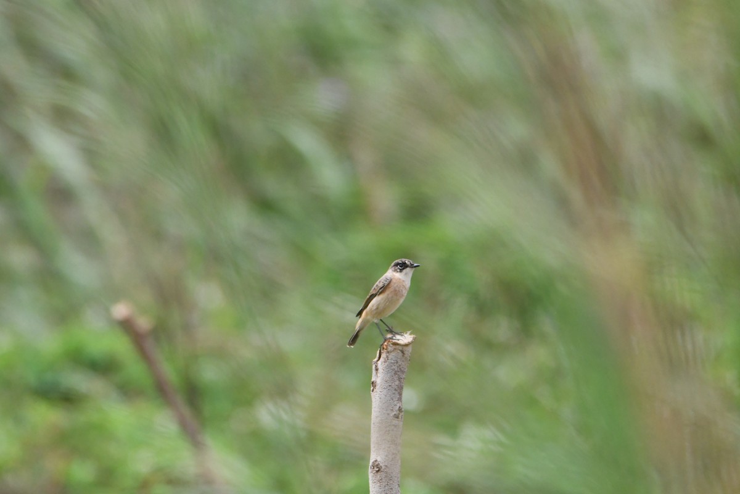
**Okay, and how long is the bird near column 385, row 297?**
~0.4 feet

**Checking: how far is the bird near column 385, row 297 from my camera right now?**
~5.0 feet

